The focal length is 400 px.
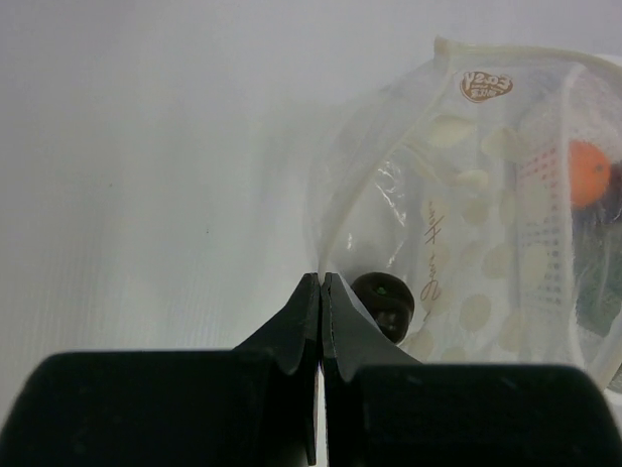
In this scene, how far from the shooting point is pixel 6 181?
30.6 cm

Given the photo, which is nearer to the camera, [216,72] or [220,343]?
[220,343]

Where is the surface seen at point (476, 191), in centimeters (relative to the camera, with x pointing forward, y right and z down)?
(39.2, 16.6, -4.3)

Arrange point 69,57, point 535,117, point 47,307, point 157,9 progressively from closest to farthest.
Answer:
point 47,307 < point 69,57 < point 157,9 < point 535,117

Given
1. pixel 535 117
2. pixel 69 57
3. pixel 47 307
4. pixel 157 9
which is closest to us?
pixel 47 307

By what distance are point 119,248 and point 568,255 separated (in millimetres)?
391

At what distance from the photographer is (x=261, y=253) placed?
359 mm

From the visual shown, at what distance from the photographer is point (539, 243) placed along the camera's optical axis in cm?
36.7

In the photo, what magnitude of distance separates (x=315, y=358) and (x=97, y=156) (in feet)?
1.032

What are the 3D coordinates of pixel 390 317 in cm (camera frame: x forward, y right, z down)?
(30.7, 6.2, 6.5)

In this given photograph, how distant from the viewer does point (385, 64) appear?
42.0cm

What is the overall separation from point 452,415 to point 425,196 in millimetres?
371

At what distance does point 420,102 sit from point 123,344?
0.361m

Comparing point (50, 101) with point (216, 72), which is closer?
point (50, 101)

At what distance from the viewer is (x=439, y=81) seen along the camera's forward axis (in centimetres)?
41.9

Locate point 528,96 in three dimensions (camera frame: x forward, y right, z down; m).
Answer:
(0.402, 0.227, -0.143)

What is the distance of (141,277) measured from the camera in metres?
0.328

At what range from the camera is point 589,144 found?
1.324ft

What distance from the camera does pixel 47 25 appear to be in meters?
0.327

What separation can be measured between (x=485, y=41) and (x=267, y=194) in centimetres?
33.2

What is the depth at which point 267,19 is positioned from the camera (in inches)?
15.16

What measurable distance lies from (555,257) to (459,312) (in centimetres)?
10.1

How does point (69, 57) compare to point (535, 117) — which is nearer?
point (69, 57)
